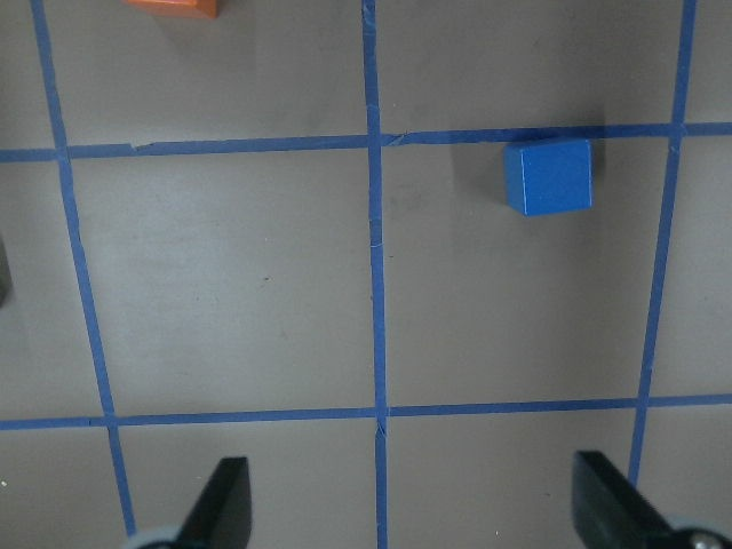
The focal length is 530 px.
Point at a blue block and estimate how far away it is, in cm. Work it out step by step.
Position in the image: (547, 172)
Endpoints: (505, 181), (591, 173)
Span in the image = sqrt((591 - 505)^2 + (181 - 173)^2) = 86 px
Physical span ≈ 6.3 cm
Depth = focal length * physical span / span in the image = 530 * 6.3 / 86 = 38.8 cm
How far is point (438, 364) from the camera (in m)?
0.469
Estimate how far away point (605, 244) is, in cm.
44.0
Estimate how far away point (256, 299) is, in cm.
45.1
